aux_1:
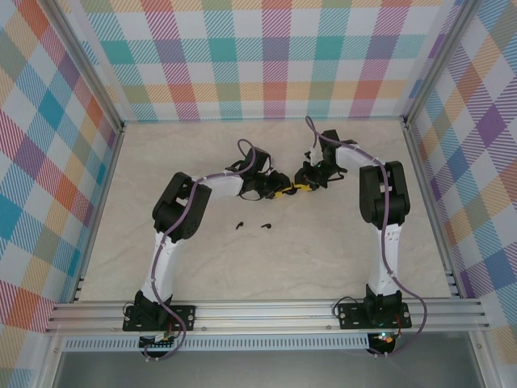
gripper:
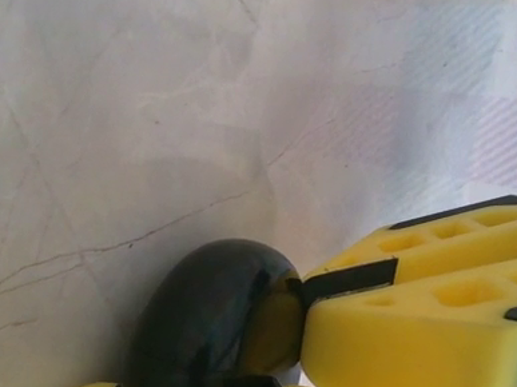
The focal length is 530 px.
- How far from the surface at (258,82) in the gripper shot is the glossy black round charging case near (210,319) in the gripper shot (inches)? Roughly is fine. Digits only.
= 2
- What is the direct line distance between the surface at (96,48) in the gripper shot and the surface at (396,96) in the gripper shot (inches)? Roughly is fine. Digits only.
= 5
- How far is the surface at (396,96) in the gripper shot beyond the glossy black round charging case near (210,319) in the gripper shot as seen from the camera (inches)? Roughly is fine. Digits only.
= 3
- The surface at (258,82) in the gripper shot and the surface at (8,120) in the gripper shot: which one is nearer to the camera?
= surface at (8,120) in the gripper shot
